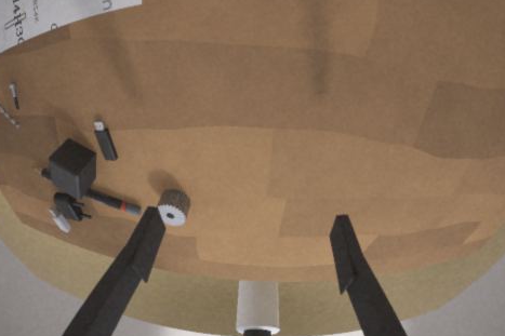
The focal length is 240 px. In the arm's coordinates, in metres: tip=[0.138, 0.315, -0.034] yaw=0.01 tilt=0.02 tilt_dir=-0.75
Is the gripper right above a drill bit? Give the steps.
Drill bit: at (4, 111)
Going straight down, the gripper lands at: (249, 168)
Gap right in the picture ~ -0.255 m
Gap up in the picture ~ 0.055 m
Picture right, in the arm's axes = (cos(yaw), sin(yaw)) = (cos(0.01), sin(0.01)) = (1.000, 0.010)
Picture up, in the arm's axes = (-sin(yaw), cos(yaw)) = (-0.010, 1.000)
Move = gap right * picture right + gap up * picture up = -0.255 * (1.000, 0.010) + 0.055 * (-0.010, 1.000) = (-0.256, 0.052) m
New position = tip + move = (0.138, 0.315) + (-0.256, 0.052) = (-0.118, 0.367) m
Length of the move = sqrt((-0.256)**2 + 0.052**2) = 0.261 m
Lined up (within 0.02 m)? 0.261 >= 0.02, so no
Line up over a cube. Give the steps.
Cube: at (72, 168)
Going straight down, the gripper lands at: (249, 168)
Gap right in the picture ~ -0.135 m
Gap up in the picture ~ 0.012 m
Picture right, in the arm's axes = (cos(yaw), sin(yaw)) = (cos(0.01), sin(0.01)) = (1.000, 0.010)
Picture up, in the arm's axes = (-sin(yaw), cos(yaw)) = (-0.010, 1.000)
Move = gap right * picture right + gap up * picture up = -0.135 * (1.000, 0.010) + 0.012 * (-0.010, 1.000) = (-0.135, 0.011) m
New position = tip + move = (0.138, 0.315) + (-0.135, 0.011) = (0.003, 0.326) m
Length of the move = sqrt((-0.135)**2 + 0.011**2) = 0.135 m
Lined up before the move (within 0.02 m)? 0.135 >= 0.02, so no
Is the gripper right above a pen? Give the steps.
Pen: at (101, 197)
Going straight down, the gripper lands at: (249, 168)
Gap right in the picture ~ -0.141 m
Gap up in the picture ~ -0.038 m
Picture right, in the arm's axes = (cos(yaw), sin(yaw)) = (cos(0.01), sin(0.01)) = (1.000, 0.010)
Picture up, in the arm's axes = (-sin(yaw), cos(yaw)) = (-0.010, 1.000)
Move = gap right * picture right + gap up * picture up = -0.141 * (1.000, 0.010) + (-0.038) * (-0.010, 1.000) = (-0.141, -0.039) m
New position = tip + move = (0.138, 0.315) + (-0.141, -0.039) = (-0.003, 0.276) m
Length of the move = sqrt((-0.141)**2 + (-0.039)**2) = 0.146 m
Lined up (within 0.02 m)? 0.146 >= 0.02, so no
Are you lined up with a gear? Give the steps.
Gear: at (174, 205)
Going straight down, the gripper lands at: (249, 168)
Gap right in the picture ~ -0.057 m
Gap up in the picture ~ -0.025 m
Picture right, in the arm's axes = (cos(yaw), sin(yaw)) = (cos(0.01), sin(0.01)) = (1.000, 0.010)
Picture up, in the arm's axes = (-sin(yaw), cos(yaw)) = (-0.010, 1.000)
Move = gap right * picture right + gap up * picture up = -0.057 * (1.000, 0.010) + (-0.025) * (-0.010, 1.000) = (-0.057, -0.026) m
New position = tip + move = (0.138, 0.315) + (-0.057, -0.026) = (0.081, 0.289) m
Length of the move = sqrt((-0.057)**2 + (-0.026)**2) = 0.063 m
Lined up (within 0.02 m)? 0.063 >= 0.02, so no
